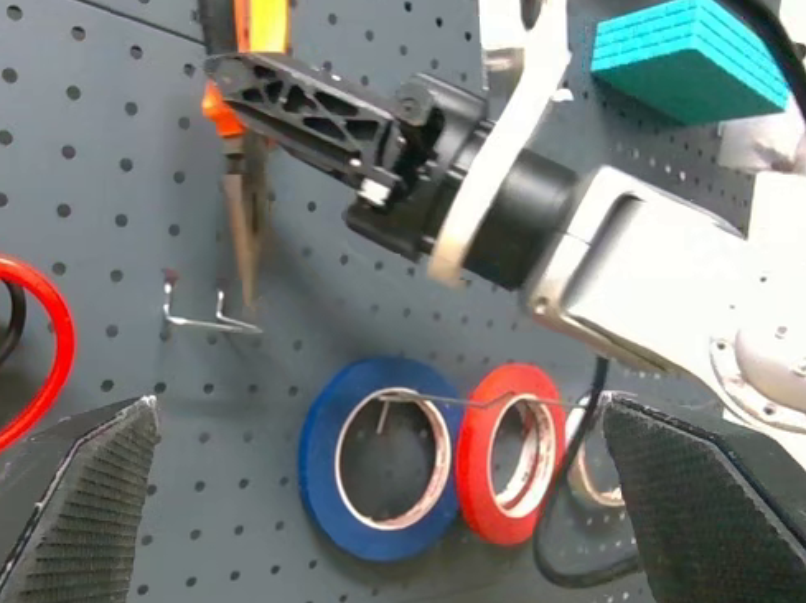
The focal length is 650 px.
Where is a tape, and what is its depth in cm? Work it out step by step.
Position in the image: (503, 514)
Edges: (486, 537), (533, 366)
Size in pixels = √((533 − 486)² + (537 − 366)²) = 177 px
Actual size ≈ 11.6 cm
Distance from the camera = focal length × actual size / size in pixels = 650 × 11.6 / 177 = 42.6 cm
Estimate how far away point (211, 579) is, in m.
0.336
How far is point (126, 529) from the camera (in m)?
0.093
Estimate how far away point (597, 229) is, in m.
0.208
